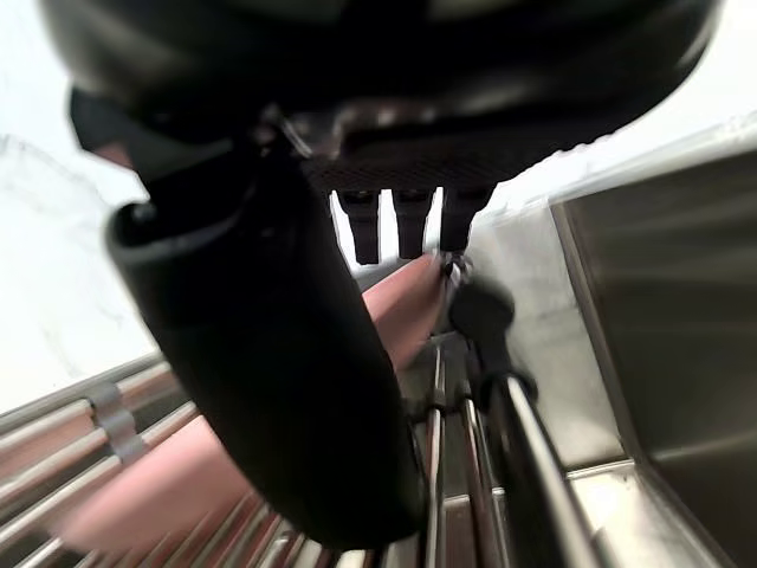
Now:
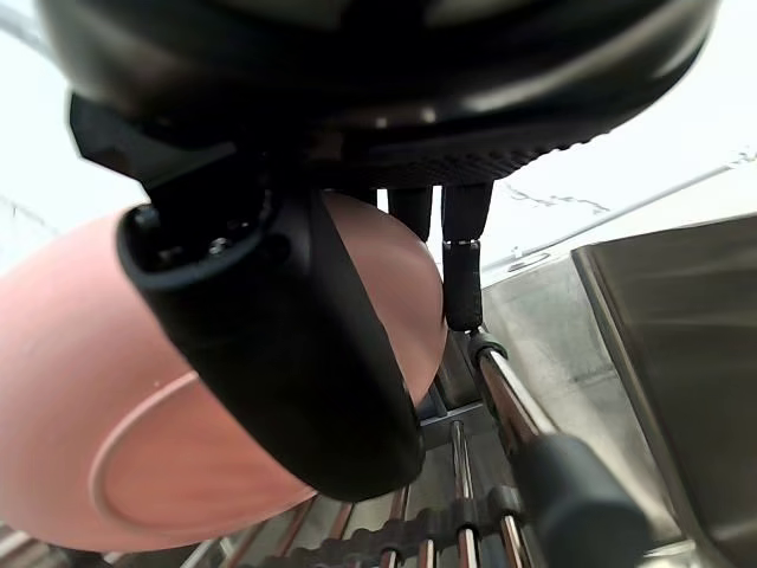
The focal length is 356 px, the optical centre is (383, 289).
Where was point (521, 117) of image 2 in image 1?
on the gripper
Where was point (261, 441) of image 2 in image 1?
on the gripper
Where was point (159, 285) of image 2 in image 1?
on the gripper
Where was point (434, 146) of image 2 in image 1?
on the gripper
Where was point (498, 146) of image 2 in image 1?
on the gripper
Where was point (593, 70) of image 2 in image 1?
on the gripper
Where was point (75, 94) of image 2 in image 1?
on the gripper
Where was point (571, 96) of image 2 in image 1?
on the gripper
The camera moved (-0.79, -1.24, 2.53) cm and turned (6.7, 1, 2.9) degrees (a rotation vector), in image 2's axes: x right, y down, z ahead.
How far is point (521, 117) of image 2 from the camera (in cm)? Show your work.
Same point in image 1: it moves with the camera, so can't triangulate
Depth ≈ 5.1 cm
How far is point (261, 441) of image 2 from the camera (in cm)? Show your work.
Same point in image 1: it moves with the camera, so can't triangulate
Depth ≈ 6.4 cm
